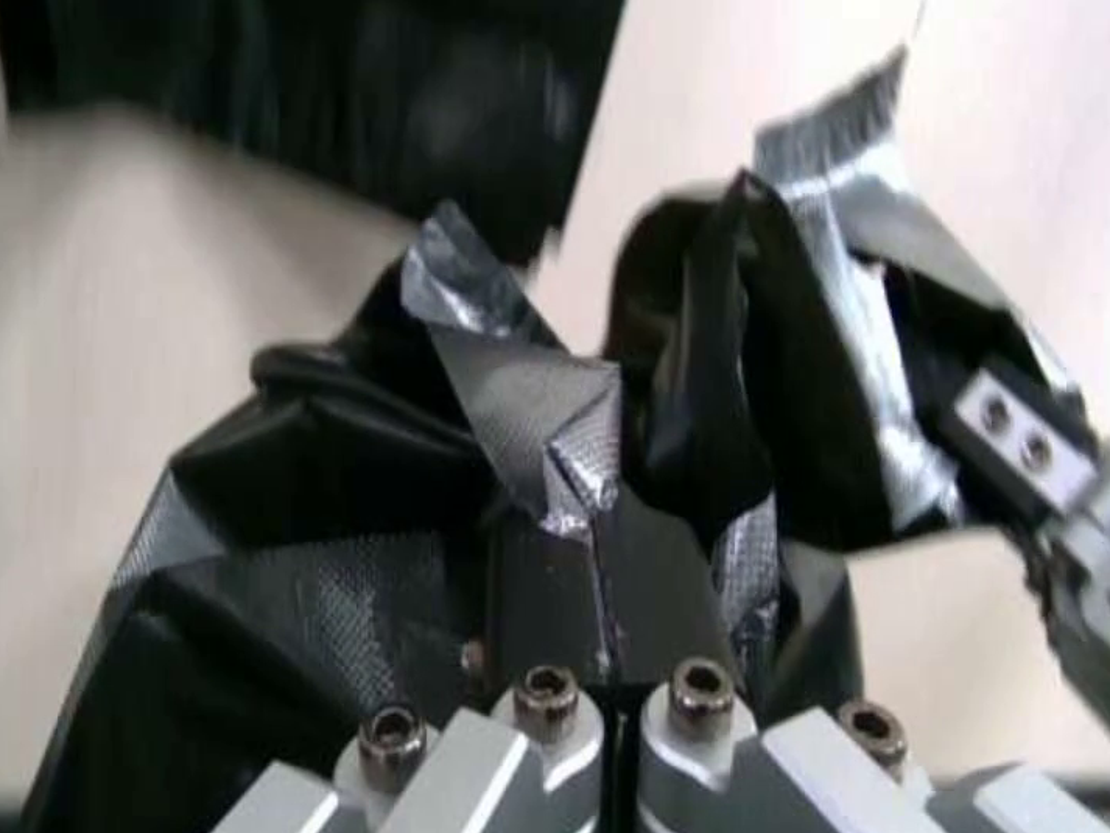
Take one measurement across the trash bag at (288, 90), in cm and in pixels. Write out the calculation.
Physical size ~ 24.6 cm
Opposite edges: (7, 90), (598, 90)
Size in pixels = 598 - 7 = 591 px
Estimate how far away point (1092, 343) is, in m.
0.737
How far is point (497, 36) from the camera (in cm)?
35.3
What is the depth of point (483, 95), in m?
0.359
